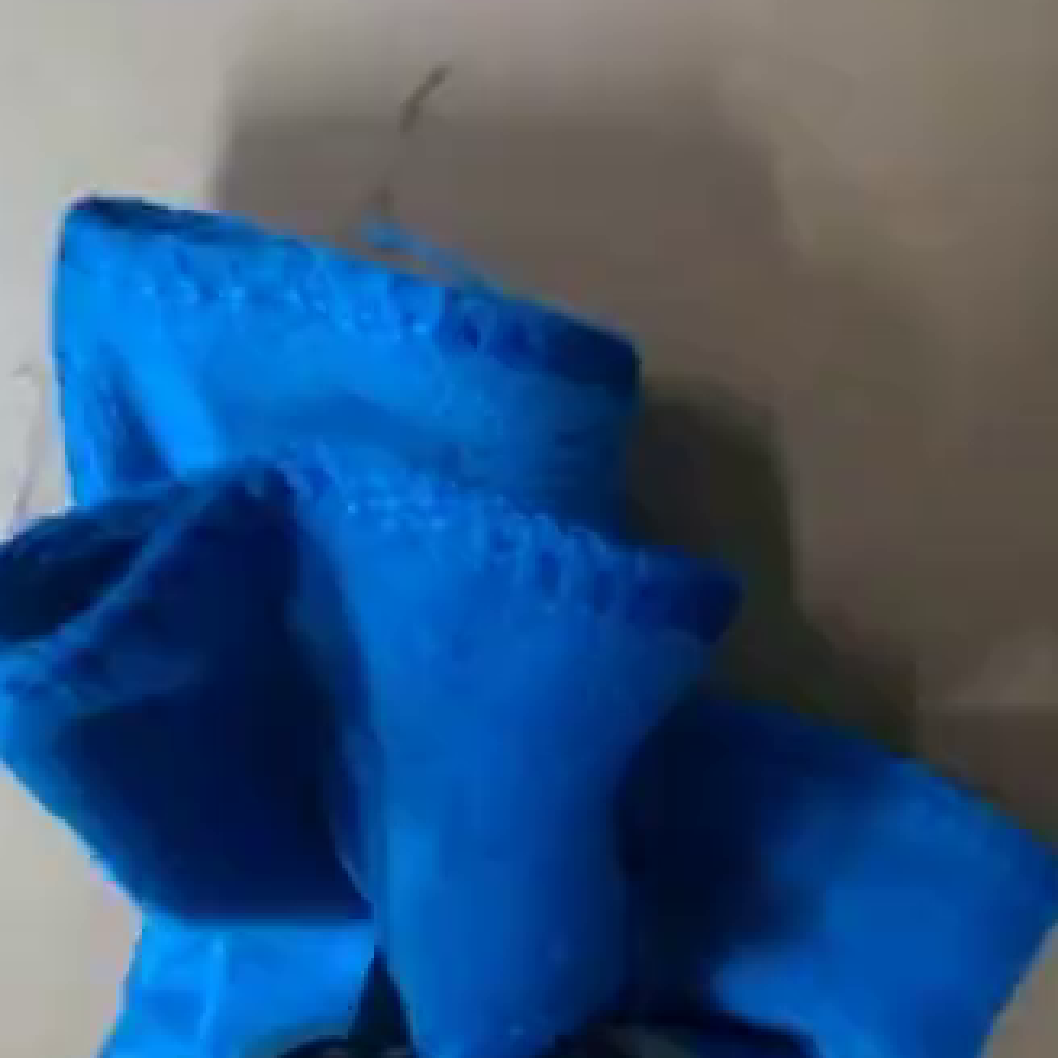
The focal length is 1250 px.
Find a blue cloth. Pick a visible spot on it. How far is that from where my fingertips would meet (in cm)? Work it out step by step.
Where the fingertips would meet: at (490, 962), depth ≈ 15.6 cm
Blue cloth: at (343, 666), depth ≈ 10.5 cm
Forward = object depth − fingertip depth = 10.5 − 15.6 = -5.1 cm
Right of the fingertips ≈ -1.0 cm
Down from the fingertips ≈ -4.3 cm
Straight-line distance = √(forward² + right² + down²) = √((-5.1)² + (-1.0)² + (-4.3)²) = 6.7 cm
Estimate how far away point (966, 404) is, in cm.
13.7
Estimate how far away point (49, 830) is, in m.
0.16
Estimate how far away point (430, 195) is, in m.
0.13
